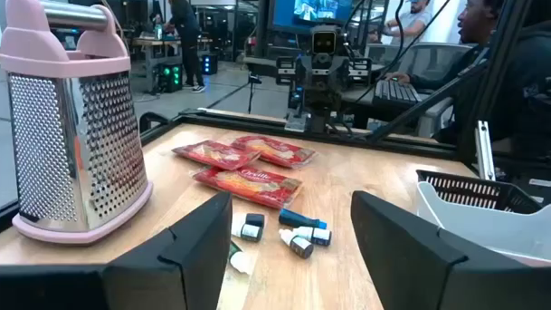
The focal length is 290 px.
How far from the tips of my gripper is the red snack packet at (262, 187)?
Distance is 0.363 meters.
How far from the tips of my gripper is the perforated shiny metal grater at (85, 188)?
Distance is 0.285 meters.
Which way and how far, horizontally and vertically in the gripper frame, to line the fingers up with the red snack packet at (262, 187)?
The sideways and vertical offset from the gripper's axis to the red snack packet at (262, 187) is 0.013 meters to the left and 0.161 meters down.
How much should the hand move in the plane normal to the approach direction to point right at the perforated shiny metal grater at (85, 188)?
It's 0.202 meters to the left and 0.089 meters down.
